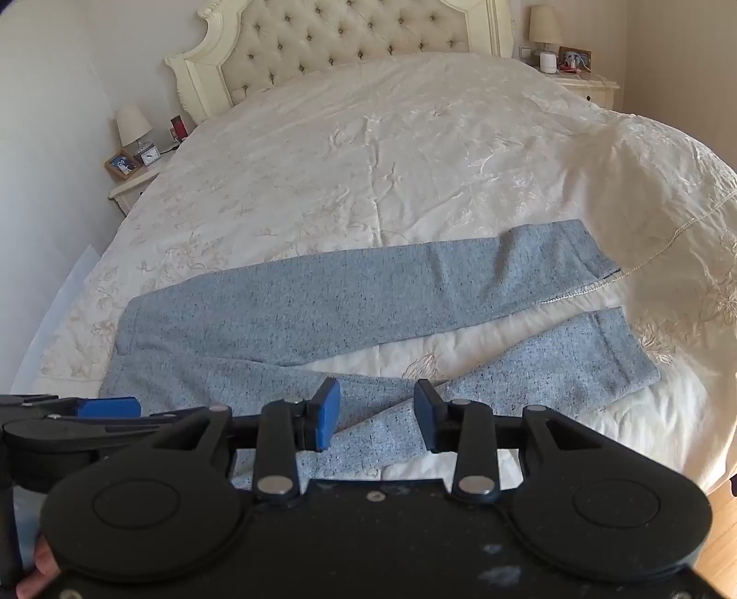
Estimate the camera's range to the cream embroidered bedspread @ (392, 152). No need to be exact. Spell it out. Eighty centimetres
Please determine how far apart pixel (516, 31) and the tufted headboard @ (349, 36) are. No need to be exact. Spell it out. Ninety-nine centimetres
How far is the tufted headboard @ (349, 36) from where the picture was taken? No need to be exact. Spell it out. One hundred forty centimetres
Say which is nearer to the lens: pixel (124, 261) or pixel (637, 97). Pixel (124, 261)
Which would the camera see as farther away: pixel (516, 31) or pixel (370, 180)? Pixel (516, 31)
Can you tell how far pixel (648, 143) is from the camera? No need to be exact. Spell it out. Fifty centimetres
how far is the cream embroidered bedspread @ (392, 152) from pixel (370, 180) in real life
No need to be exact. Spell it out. Fifteen centimetres
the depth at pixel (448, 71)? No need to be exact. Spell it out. One hundred twenty-two centimetres
